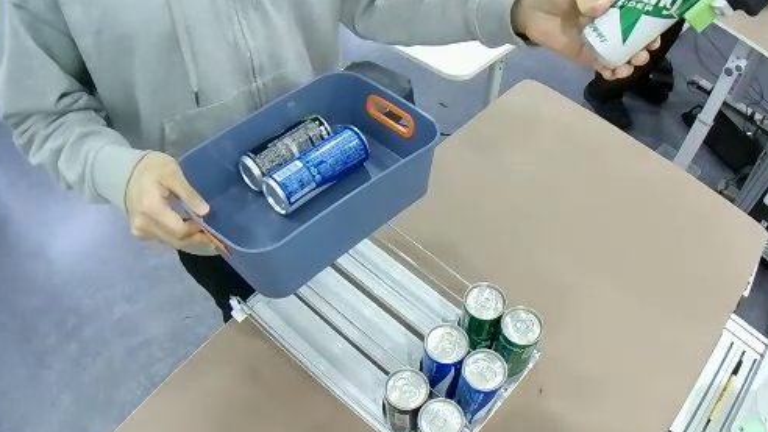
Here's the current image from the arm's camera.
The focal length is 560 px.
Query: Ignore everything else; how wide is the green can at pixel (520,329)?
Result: 1.8 in
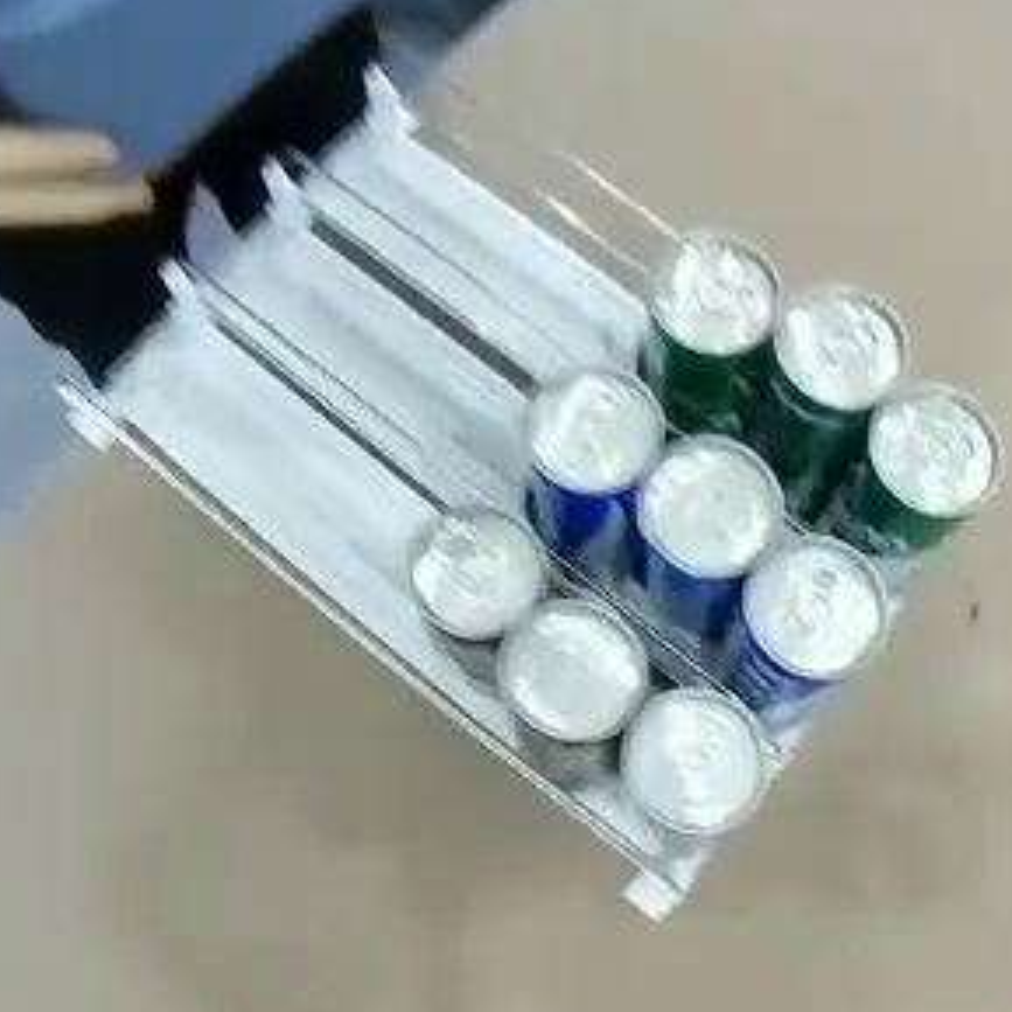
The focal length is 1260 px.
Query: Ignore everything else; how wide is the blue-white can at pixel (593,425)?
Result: 1.6 in
